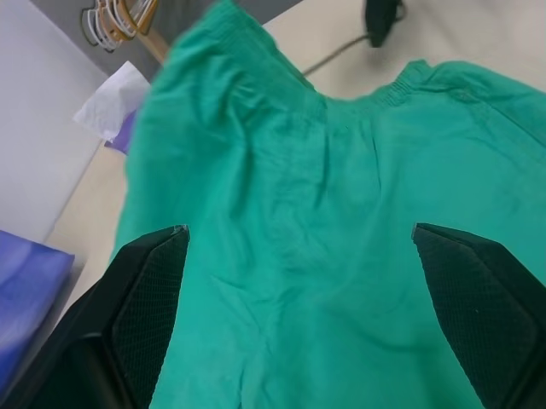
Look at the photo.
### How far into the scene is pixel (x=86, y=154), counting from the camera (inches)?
28.4 in.

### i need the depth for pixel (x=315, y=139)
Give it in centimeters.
30.2 cm.

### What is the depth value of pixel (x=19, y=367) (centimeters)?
37.2 cm.

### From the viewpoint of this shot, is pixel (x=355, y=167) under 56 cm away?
Yes.

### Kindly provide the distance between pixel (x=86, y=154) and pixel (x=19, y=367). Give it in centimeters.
47.3 cm.

